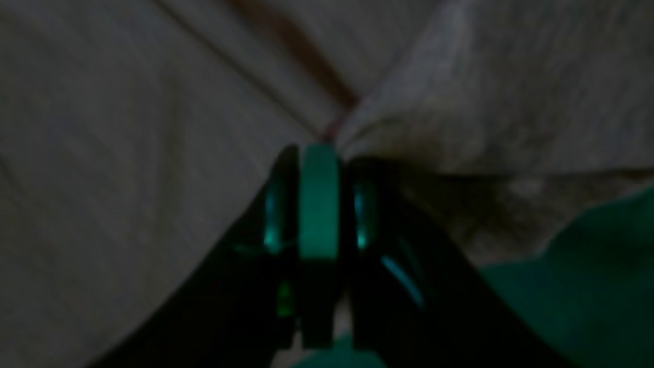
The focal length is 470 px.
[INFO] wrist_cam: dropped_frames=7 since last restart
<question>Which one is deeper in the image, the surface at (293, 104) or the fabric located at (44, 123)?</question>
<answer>the fabric located at (44, 123)</answer>
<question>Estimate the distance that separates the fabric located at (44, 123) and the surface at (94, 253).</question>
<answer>5.2 centimetres</answer>
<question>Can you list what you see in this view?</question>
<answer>Grey cloth, green material, a dark gripper with green parts, and a streaked surface</answer>
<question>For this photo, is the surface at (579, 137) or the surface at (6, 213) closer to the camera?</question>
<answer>the surface at (579, 137)</answer>
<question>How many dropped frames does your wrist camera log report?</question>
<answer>7 frames</answer>
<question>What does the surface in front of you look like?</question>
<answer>It is a dim, grey-brown surface with darker lines, much like wooden boards.</answer>
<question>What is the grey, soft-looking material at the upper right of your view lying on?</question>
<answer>It is lying on a grey-brown surface with dark streaks that looks like wood.</answer>
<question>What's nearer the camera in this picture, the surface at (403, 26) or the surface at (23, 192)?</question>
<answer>the surface at (403, 26)</answer>
